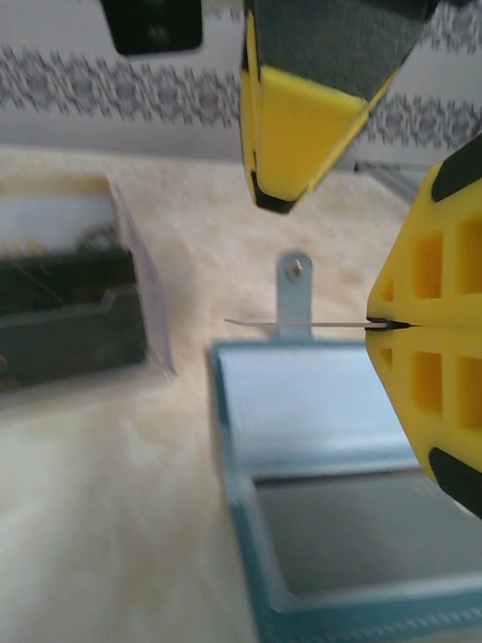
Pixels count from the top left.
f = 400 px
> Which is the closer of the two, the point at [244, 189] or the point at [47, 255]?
The point at [47, 255].
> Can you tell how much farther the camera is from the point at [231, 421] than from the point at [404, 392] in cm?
11.0 centimeters.
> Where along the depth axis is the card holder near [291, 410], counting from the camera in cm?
19.1 centimeters.
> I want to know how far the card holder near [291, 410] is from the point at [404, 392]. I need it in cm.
12.3 centimeters.
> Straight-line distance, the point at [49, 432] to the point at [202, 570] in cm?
8.6 centimeters.
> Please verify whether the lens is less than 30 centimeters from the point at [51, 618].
Yes.
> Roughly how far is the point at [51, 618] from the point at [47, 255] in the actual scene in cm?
13.5 centimeters.
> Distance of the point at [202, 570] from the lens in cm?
13.0 centimeters.
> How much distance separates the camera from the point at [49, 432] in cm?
16.8 centimeters.
